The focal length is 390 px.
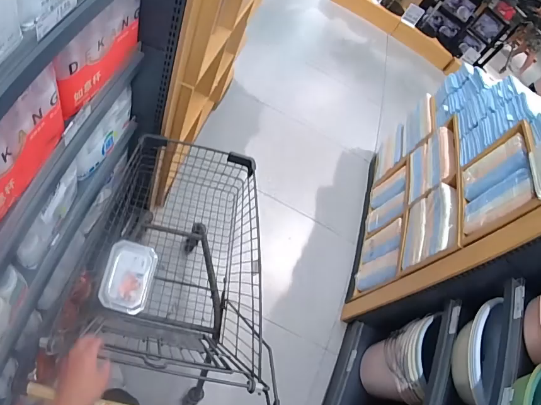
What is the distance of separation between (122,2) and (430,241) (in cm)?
135.5

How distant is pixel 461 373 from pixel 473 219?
1.718 ft

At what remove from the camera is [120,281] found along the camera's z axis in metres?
1.122

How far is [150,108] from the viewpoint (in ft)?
3.679

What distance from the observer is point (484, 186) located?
1299 millimetres

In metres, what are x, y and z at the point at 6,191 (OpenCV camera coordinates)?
(-0.456, -0.040, 0.572)

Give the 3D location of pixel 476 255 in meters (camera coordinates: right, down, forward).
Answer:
(0.728, 0.134, 1.206)

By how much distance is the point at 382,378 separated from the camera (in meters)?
1.480

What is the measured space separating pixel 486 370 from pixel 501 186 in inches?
23.53

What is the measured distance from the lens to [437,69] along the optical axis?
11.190 feet

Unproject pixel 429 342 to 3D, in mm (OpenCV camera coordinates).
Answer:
(636, 480, 1331)

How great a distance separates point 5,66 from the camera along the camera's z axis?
0.403 meters

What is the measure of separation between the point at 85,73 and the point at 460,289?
1317 mm

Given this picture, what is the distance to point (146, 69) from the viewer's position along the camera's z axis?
976 mm

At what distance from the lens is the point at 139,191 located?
1.368 meters

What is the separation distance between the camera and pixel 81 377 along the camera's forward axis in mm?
529
